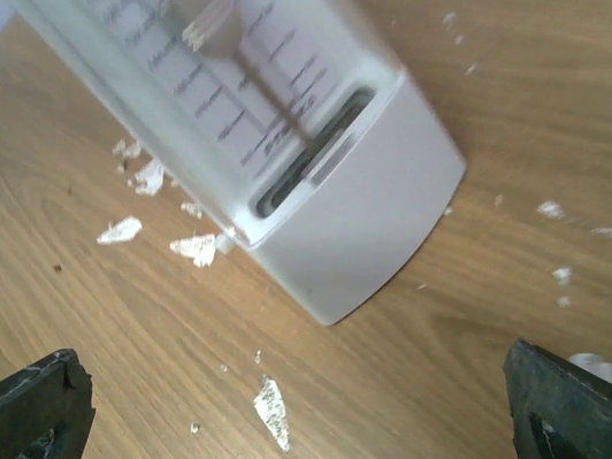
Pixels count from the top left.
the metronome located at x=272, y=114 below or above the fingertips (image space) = above
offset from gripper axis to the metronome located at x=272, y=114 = 0.008m left; 0.039m up
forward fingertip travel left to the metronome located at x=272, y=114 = 0.069m
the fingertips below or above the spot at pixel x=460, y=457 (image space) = above
